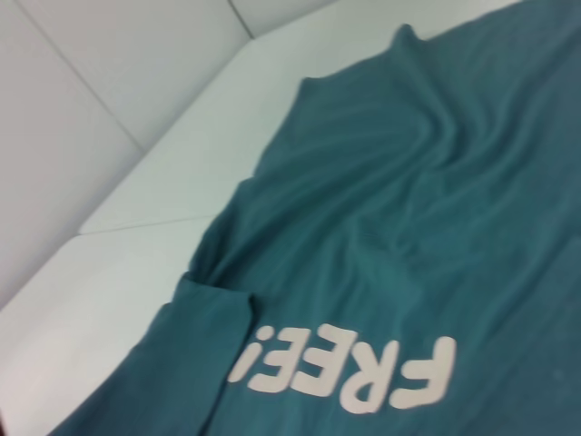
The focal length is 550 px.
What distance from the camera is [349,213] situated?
49.1 centimetres

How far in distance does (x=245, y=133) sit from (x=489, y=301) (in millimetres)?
537

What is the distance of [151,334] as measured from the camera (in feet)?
1.606

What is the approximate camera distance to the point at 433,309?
0.355 m

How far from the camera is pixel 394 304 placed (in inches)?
14.86

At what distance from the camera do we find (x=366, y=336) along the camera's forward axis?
0.371 metres

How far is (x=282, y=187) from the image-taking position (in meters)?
0.597

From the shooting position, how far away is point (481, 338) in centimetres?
31.9

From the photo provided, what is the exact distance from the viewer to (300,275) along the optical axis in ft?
1.515

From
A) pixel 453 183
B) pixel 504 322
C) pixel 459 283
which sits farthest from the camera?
pixel 453 183

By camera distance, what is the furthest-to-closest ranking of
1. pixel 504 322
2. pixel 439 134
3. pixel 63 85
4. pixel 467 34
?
pixel 63 85
pixel 467 34
pixel 439 134
pixel 504 322

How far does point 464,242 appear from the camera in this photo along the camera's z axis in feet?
1.263

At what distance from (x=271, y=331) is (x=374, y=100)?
326 millimetres

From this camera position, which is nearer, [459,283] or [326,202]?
[459,283]

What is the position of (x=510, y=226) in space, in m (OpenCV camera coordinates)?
(0.145, 0.004, 0.373)

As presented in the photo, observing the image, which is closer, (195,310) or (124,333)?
(195,310)

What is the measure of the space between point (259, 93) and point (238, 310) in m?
0.539

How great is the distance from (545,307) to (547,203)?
0.292 feet

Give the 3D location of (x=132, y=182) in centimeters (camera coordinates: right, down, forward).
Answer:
(-27.5, -6.4, 93.2)

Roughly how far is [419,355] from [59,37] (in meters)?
0.842

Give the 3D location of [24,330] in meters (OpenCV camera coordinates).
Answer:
(-0.347, 0.141, 0.710)

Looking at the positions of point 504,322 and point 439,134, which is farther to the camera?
point 439,134

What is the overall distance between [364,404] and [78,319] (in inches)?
16.98
